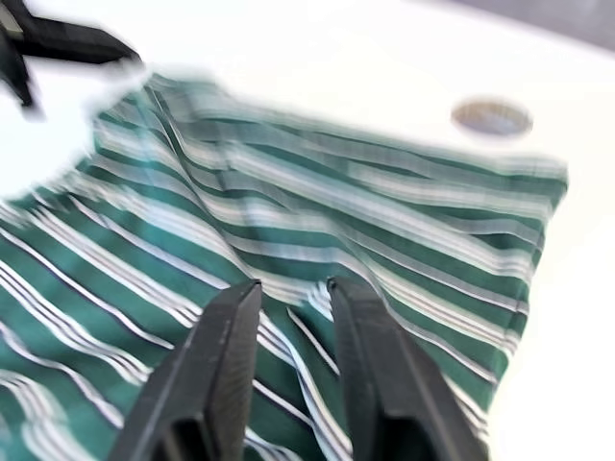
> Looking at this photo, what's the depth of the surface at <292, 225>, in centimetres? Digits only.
19
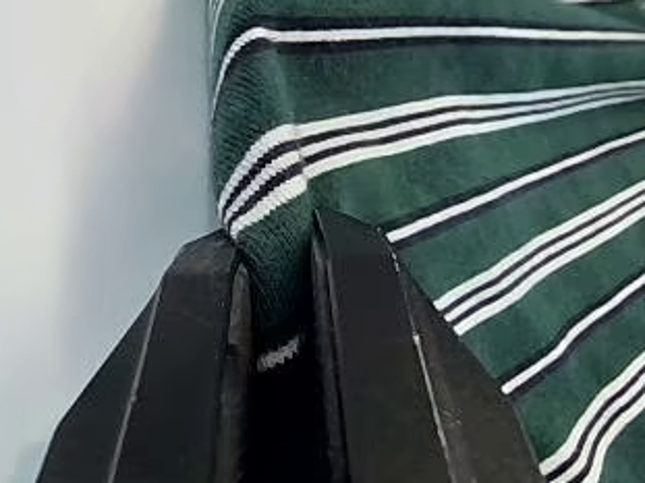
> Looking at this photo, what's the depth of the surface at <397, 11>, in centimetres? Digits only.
14
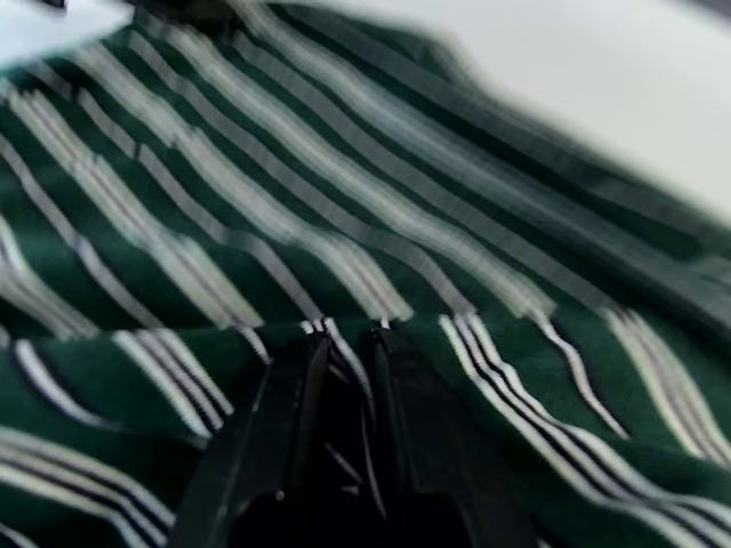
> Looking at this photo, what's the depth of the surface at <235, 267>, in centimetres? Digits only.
10
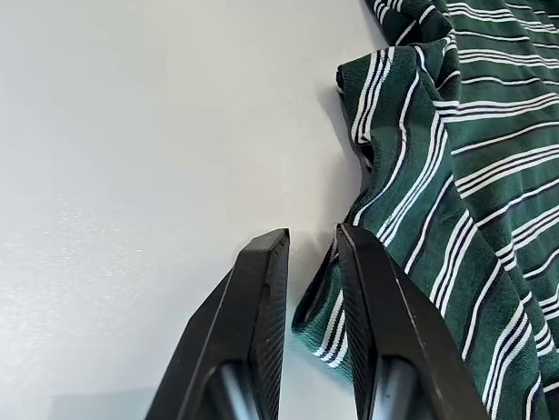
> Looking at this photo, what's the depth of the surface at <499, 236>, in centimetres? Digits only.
15
